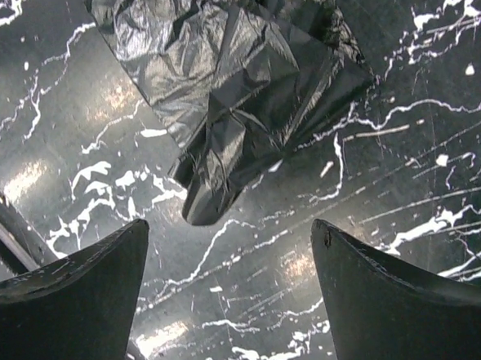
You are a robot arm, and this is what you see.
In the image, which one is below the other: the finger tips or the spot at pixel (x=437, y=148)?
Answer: The finger tips.
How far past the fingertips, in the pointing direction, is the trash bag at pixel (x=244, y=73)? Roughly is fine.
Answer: 0.06m.
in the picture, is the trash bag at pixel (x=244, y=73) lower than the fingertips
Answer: No.
